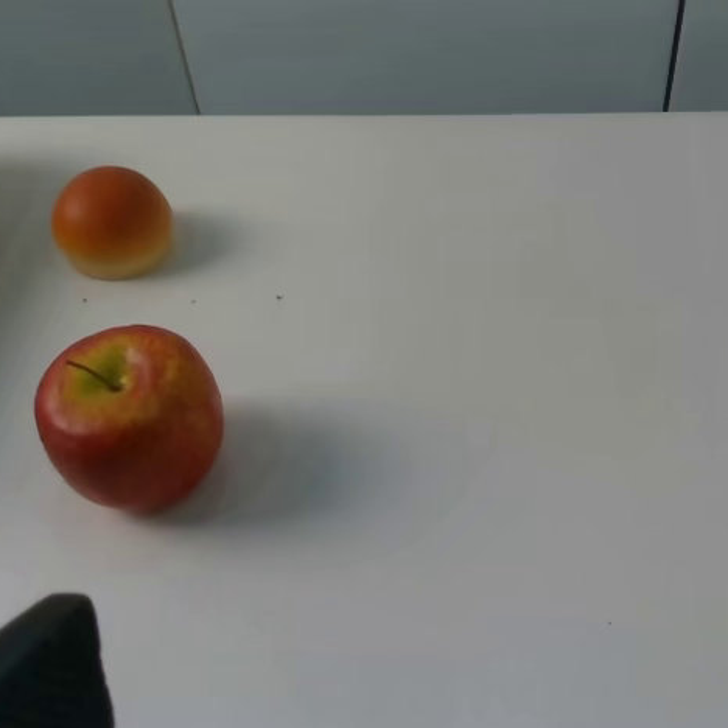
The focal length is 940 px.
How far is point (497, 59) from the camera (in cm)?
73.8
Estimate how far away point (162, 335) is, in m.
0.42
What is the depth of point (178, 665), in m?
0.39
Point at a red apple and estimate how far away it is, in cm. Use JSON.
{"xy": [128, 400], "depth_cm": 40.1}
